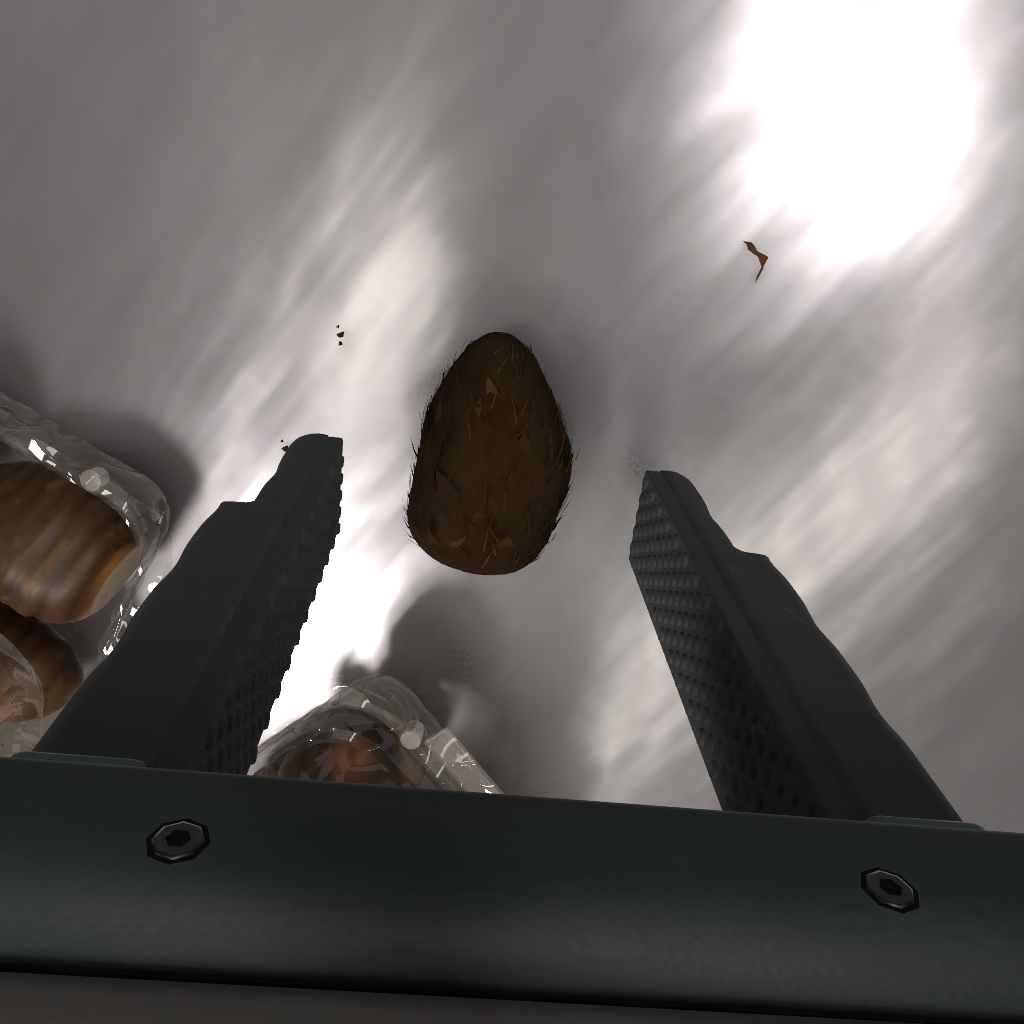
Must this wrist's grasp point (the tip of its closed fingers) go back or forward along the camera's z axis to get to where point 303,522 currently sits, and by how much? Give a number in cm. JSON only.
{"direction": "back", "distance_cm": 5.3}

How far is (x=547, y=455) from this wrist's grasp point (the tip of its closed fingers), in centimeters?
2.0

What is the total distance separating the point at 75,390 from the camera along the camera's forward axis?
25.7 centimetres

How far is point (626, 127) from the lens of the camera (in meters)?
0.216

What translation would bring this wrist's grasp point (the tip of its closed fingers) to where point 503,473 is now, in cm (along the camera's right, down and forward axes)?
(0.3, -0.7, 0.5)

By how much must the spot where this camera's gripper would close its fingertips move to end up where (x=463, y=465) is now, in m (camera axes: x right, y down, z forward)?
(-0.007, -0.009, 0.004)

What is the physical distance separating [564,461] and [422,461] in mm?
36

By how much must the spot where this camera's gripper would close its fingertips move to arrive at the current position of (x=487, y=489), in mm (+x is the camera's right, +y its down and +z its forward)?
(-1, -3, 6)

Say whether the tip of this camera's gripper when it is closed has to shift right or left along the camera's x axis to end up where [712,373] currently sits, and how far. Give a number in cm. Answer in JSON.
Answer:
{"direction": "right", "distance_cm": 5.9}

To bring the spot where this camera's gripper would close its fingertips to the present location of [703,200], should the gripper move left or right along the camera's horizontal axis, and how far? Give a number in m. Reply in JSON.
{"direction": "right", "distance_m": 0.054}

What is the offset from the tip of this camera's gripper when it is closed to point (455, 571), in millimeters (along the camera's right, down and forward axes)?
(-12, 21, 53)

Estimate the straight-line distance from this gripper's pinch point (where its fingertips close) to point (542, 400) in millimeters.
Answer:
29

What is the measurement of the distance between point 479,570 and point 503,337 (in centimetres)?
6.0

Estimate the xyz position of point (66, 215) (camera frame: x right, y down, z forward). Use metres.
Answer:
(-0.123, -0.082, 0.240)

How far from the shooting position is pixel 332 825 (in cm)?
7.2

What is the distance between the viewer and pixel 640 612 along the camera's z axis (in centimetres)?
25.8

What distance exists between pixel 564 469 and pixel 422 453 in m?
0.036

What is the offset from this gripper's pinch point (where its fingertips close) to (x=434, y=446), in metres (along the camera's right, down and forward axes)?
(-0.014, -0.013, 0.008)

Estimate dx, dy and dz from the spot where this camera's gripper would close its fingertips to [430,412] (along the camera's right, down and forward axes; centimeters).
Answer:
(-1.6, -2.2, 1.3)

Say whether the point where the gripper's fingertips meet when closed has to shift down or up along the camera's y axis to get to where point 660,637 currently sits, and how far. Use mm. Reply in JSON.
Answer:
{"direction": "down", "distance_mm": 28}
